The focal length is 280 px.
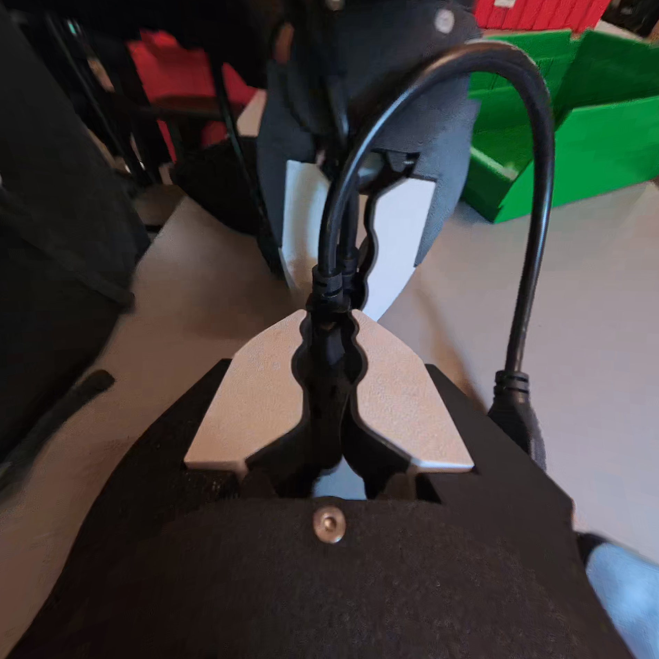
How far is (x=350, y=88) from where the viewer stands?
10.8 centimetres

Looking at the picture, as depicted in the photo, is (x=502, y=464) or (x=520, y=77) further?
(x=520, y=77)

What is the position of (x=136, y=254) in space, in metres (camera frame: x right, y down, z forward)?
(-0.170, -0.066, 0.245)

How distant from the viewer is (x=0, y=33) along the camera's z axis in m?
0.154

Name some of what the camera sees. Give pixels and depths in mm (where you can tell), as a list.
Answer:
- thick black cord (502, 57)
- table (591, 320): 224 mm
- loose plug (516, 413): 151 mm
- green bin (591, 140): 235 mm

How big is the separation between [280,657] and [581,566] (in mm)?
51

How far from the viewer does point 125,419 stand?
17.0 cm

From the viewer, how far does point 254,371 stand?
0.292 feet

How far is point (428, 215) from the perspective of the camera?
0.444ft

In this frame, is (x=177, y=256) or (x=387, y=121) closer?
(x=387, y=121)

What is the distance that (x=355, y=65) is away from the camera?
0.345ft

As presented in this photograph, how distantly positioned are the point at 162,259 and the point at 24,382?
13.6 centimetres

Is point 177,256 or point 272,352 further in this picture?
point 177,256

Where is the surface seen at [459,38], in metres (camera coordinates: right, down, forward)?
(0.048, -0.108, 0.103)

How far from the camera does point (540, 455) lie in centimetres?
13.9

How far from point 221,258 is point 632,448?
0.325m

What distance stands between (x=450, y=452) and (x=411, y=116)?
0.411 ft

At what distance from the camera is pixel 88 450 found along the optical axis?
160 millimetres
